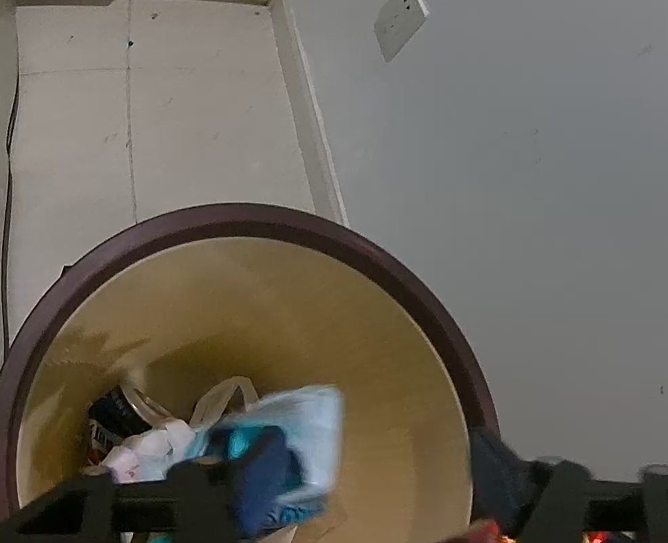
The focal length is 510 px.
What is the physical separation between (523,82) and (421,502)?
0.426 metres

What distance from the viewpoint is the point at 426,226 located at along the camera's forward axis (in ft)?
2.121

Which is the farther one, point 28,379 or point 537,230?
point 537,230

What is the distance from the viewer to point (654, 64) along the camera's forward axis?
13.88 inches

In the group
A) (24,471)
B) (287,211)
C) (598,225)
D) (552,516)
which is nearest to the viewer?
(552,516)

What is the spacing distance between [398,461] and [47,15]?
97.9 cm

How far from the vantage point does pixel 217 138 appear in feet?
2.774

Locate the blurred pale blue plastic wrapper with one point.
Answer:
(304,437)

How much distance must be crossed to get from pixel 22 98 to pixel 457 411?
833 mm

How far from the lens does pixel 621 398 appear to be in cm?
41.0

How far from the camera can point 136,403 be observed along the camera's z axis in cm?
36.9

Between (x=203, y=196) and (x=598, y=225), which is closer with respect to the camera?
(x=598, y=225)

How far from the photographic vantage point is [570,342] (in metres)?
0.463

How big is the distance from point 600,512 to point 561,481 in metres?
0.010

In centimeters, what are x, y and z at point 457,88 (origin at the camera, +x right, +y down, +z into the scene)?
(14.4, -22.4, 57.4)

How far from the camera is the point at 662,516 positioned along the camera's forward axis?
64 mm

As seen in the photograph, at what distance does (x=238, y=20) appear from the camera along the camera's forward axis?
3.142ft

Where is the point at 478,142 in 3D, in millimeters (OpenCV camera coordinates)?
(163, -150, 555)
